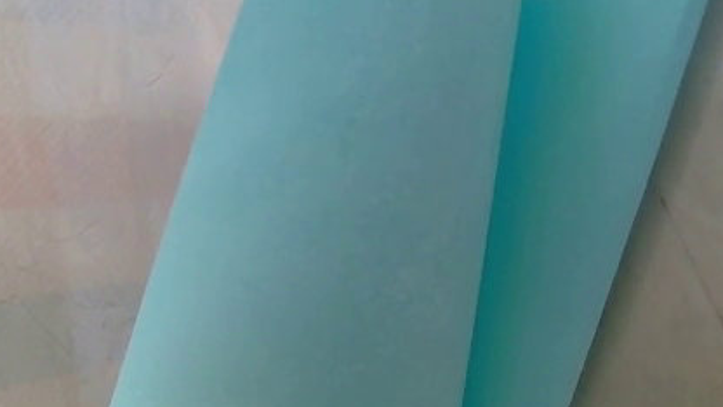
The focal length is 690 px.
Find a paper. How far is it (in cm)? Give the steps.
Pixel: (292, 399)
Edge pixels: (180, 191), (592, 334)
Span in the image = √((592 - 180)² + (334 - 191)²) = 436 px
True span ≈ 5.8 cm
Depth = focal length × true span / span in the image = 690 × 5.8 / 436 = 9.2 cm
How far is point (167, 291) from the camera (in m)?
0.087
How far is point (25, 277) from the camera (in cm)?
27.2
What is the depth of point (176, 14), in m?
0.158
